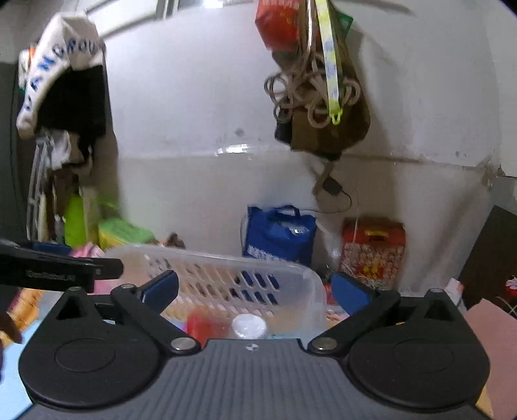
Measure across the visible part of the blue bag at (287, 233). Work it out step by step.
Actual span ≈ 24.4 cm
Edges: (246, 227), (314, 238)
Span in pixels = √((314 − 246)² + (238 − 227)²) = 69 px
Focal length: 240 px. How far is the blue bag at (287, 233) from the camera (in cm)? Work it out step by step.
Depth = focal length × actual span / span in pixels = 240 × 24.4 / 69 = 84.9 cm
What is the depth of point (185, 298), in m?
0.311
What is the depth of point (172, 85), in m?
0.848
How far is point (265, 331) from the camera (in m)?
0.226
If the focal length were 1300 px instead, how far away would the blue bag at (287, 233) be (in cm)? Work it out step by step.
Depth = focal length × actual span / span in pixels = 1300 × 24.4 / 69 = 459.7 cm
